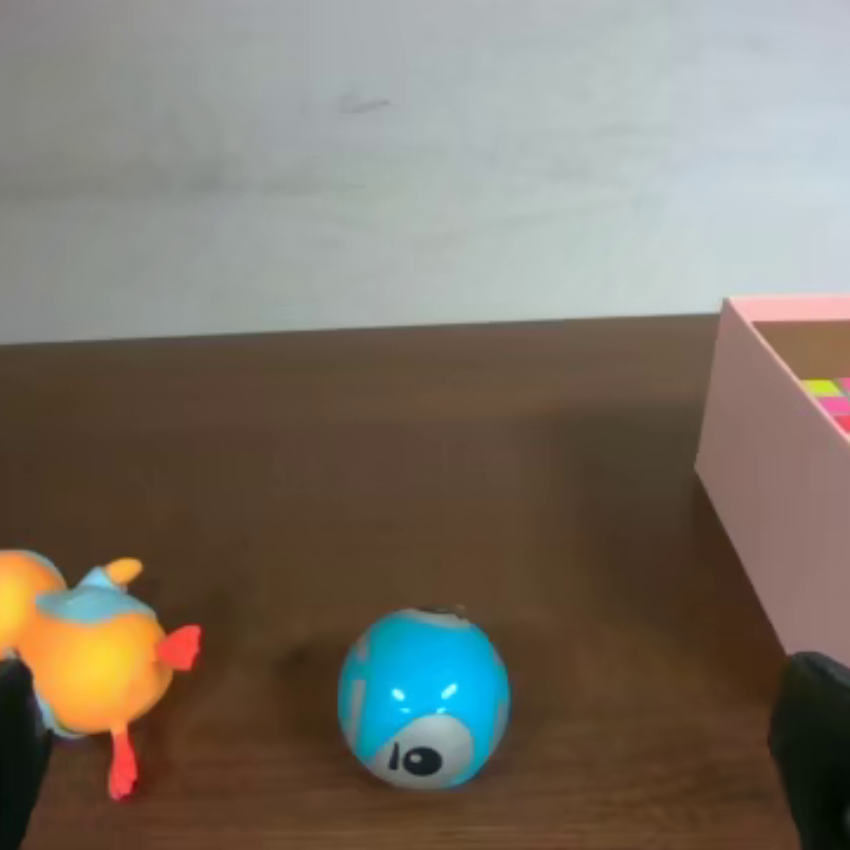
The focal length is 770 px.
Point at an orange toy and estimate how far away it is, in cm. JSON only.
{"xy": [86, 636], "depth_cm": 27.3}
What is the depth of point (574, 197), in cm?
57.1
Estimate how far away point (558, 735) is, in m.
0.285
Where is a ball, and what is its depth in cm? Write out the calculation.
Position in the image: (421, 674)
Edges: (423, 610), (423, 787)
Apparent span = 787 − 610 = 177 px
Physical span ≈ 5.6 cm
Depth = focal length × physical span / apparent span = 770 × 5.6 / 177 = 24.4 cm
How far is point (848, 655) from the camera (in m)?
0.263
